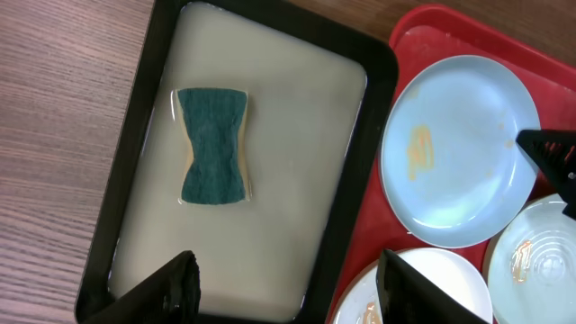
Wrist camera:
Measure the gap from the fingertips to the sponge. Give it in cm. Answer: 14.2
